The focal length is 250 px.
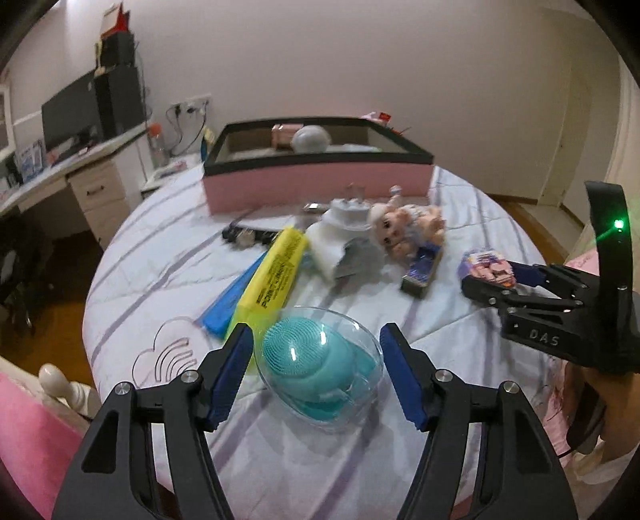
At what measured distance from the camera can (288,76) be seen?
1060mm

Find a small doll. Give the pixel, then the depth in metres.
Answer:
[403, 231], 0.195 metres

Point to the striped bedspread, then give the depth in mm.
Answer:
[439, 332], 151 mm

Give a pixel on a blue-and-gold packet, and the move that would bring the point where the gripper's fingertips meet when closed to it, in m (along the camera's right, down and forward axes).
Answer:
[424, 267], offset (0.089, -0.031, 0.054)

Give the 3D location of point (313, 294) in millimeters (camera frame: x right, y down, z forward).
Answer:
(0, 22, 176)

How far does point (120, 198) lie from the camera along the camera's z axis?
2.636 feet

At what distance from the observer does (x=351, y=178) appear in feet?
0.88

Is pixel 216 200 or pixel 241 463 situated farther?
pixel 216 200

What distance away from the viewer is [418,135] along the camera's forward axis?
1.44 meters

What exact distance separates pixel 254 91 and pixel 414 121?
3.410 ft

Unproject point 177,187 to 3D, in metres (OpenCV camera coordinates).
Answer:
(-0.200, -0.111, 0.309)

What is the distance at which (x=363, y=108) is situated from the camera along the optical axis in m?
1.26

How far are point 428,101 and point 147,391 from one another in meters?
1.85

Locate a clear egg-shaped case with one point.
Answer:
(320, 371)

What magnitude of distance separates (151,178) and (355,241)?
4.215ft

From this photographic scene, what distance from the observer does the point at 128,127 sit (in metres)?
0.82

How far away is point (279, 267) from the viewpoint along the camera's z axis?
0.536 feet

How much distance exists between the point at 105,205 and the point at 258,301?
115.2 cm

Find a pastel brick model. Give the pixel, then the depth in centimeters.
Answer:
(486, 266), 17.4 centimeters

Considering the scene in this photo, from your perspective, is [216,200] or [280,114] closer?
[216,200]

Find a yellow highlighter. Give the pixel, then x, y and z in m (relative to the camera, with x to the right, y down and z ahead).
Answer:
[272, 280], at (-0.027, 0.011, 0.157)

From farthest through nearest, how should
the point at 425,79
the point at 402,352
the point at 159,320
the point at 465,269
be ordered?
the point at 425,79 → the point at 465,269 → the point at 159,320 → the point at 402,352

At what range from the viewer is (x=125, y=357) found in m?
0.12
